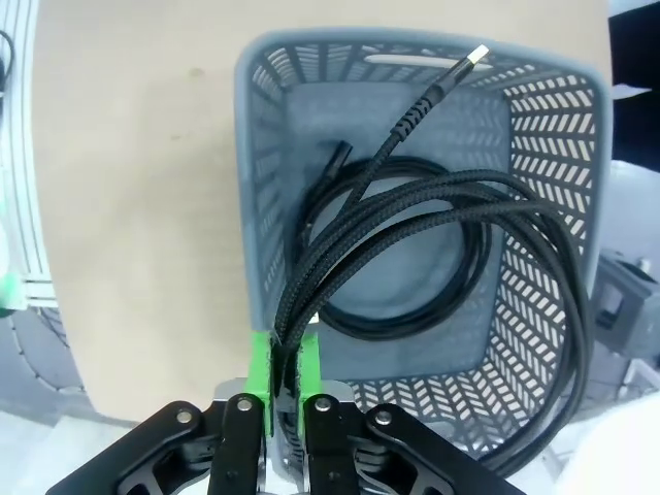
Prompt: Say the depth of point <172, 386>.
(A) 25 inches
(B) 14 inches
(C) 8 inches
Response: (B) 14 inches

Prompt: Say the depth of point <221, 84>.
(A) 11 inches
(B) 33 inches
(C) 16 inches
(D) 23 inches
Response: (A) 11 inches

Prompt: Say the depth of point <261, 154>.
(A) 8 inches
(B) 4 inches
(C) 1 inch
(D) 2 inches
Response: (A) 8 inches

Prompt: Say the depth of point <450, 349>.
(A) 7 inches
(B) 14 inches
(C) 30 inches
Response: (B) 14 inches

Prompt: Say the depth of point <29, 287>.
(A) 3 inches
(B) 6 inches
(C) 11 inches
(D) 19 inches
Response: (D) 19 inches

Prompt: Say the depth of point <600, 178>.
(A) 8 inches
(B) 4 inches
(C) 2 inches
Response: (A) 8 inches

